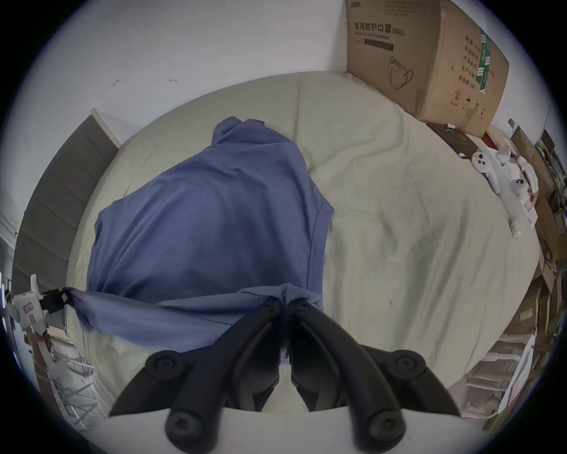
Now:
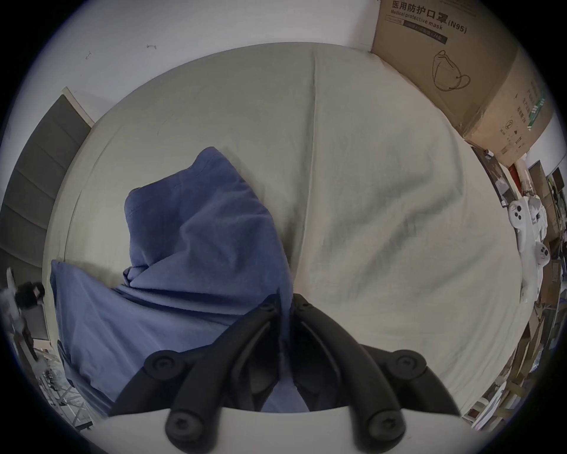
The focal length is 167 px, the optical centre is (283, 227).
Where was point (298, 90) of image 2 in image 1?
[288, 110]
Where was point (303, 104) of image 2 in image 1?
[292, 118]
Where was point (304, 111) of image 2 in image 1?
[292, 121]
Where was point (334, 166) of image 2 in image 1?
[309, 143]
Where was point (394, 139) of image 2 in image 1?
[347, 126]
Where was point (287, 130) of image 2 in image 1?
[284, 131]
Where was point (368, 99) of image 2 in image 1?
[334, 108]
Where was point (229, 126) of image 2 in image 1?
hidden
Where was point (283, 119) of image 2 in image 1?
[281, 127]
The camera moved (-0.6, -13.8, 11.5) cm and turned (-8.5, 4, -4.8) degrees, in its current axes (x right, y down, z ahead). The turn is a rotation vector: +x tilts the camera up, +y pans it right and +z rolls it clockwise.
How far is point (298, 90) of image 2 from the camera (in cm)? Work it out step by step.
In image 1: (288, 110)
Lens distortion: too large to triangulate
Estimated depth: about 21.0 cm
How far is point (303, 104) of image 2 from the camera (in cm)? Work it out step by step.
In image 1: (292, 118)
Lens distortion: too large to triangulate
Estimated depth: about 19.5 cm
